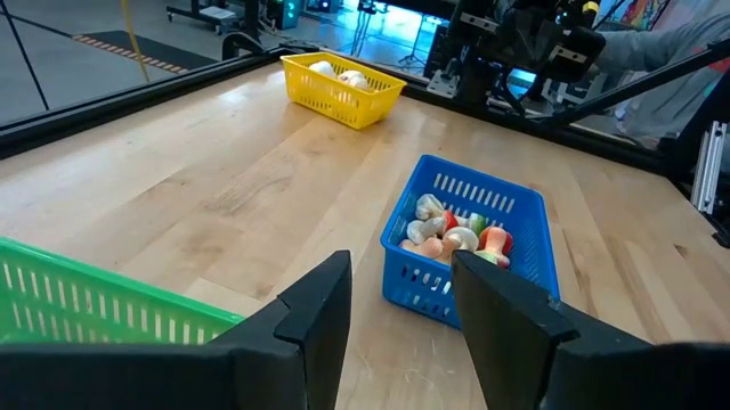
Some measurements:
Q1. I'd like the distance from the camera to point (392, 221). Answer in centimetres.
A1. 25 cm

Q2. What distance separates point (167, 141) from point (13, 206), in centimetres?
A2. 14 cm

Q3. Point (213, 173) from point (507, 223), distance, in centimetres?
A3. 28 cm

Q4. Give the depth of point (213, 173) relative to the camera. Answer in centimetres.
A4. 35 cm

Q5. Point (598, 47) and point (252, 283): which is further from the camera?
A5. point (598, 47)

